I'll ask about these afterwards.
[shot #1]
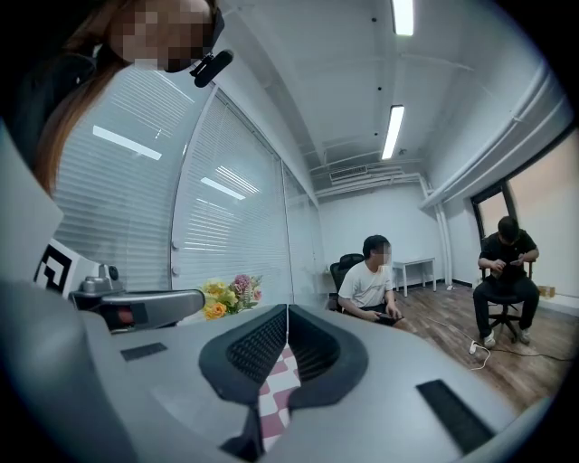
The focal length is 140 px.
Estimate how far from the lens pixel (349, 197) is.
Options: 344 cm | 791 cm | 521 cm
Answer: 344 cm
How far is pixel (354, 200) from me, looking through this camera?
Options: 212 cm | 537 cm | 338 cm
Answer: 338 cm
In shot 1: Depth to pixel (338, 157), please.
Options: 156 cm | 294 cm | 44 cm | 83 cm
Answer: 294 cm
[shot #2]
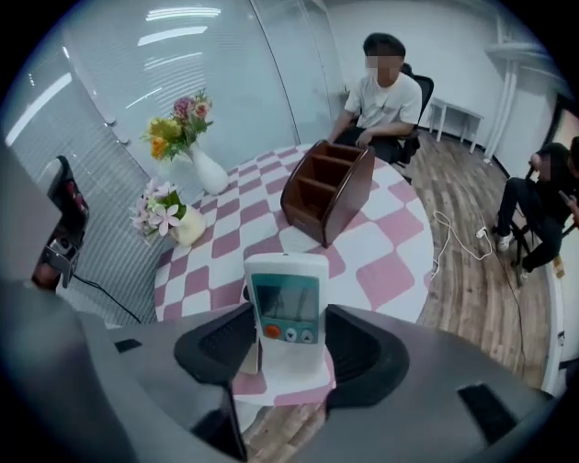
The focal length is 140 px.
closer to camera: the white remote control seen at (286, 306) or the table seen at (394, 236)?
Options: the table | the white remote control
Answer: the white remote control
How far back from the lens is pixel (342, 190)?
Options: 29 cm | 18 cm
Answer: 18 cm
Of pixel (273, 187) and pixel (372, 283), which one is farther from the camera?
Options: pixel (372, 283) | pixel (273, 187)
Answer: pixel (273, 187)
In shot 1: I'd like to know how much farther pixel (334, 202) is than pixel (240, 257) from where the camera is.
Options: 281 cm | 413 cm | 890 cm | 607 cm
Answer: 281 cm
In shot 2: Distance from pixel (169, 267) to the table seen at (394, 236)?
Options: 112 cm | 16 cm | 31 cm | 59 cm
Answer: 59 cm
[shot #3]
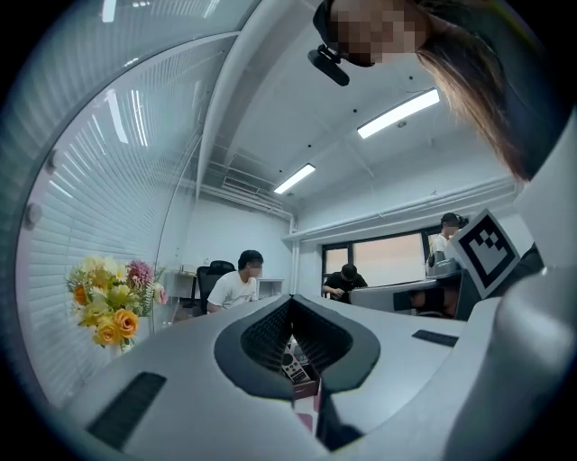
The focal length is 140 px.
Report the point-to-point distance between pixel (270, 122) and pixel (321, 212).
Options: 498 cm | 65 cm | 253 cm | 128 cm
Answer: 253 cm
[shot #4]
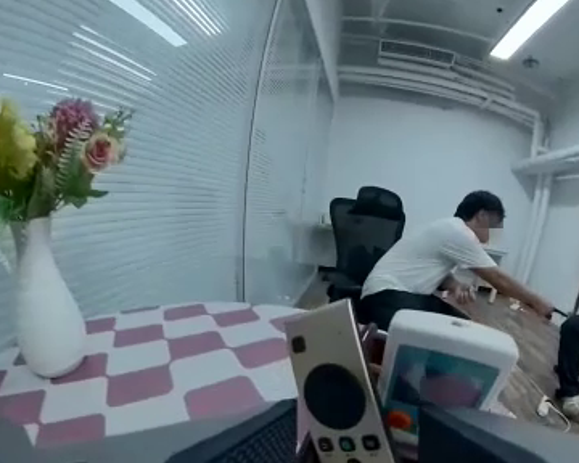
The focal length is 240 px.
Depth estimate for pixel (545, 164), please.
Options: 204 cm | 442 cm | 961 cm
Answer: 204 cm
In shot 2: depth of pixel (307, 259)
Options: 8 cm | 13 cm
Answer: 8 cm
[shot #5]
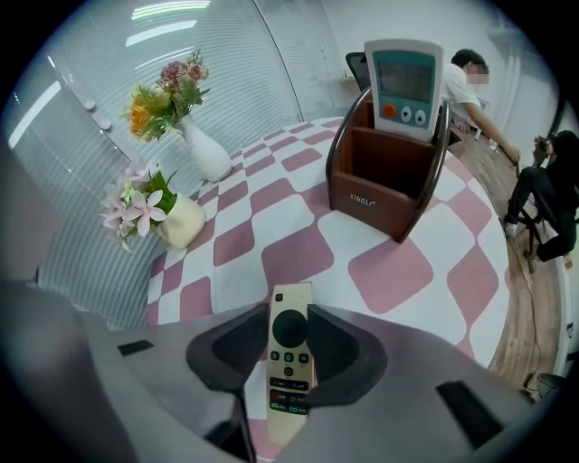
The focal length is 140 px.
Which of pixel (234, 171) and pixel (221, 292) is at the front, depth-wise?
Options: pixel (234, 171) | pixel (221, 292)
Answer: pixel (221, 292)
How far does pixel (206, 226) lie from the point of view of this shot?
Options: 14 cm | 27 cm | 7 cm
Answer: 27 cm
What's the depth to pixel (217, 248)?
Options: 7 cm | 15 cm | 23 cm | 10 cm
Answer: 23 cm
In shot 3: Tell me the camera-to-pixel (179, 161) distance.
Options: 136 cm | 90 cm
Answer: 90 cm
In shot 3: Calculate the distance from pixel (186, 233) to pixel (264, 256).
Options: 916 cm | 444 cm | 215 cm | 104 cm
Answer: 215 cm
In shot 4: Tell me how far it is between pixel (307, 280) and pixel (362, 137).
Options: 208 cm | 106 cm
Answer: 208 cm
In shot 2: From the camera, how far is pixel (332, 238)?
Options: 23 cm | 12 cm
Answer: 23 cm
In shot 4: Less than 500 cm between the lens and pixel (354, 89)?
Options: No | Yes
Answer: Yes
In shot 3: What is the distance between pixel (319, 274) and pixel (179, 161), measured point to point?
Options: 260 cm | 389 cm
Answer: 389 cm
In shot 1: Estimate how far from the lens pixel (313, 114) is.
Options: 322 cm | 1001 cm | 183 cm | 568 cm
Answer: 183 cm
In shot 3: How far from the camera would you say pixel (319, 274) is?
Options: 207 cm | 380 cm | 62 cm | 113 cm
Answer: 380 cm
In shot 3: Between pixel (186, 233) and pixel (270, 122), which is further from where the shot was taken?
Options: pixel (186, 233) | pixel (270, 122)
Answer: pixel (186, 233)
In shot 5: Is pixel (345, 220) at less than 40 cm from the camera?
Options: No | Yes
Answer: Yes
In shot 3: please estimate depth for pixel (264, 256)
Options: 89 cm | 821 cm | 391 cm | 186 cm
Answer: 391 cm
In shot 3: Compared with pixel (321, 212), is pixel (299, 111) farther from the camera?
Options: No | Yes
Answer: No
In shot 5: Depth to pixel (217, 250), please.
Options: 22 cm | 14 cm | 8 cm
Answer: 22 cm
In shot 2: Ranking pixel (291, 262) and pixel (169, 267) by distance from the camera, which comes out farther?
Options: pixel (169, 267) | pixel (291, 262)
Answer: pixel (169, 267)
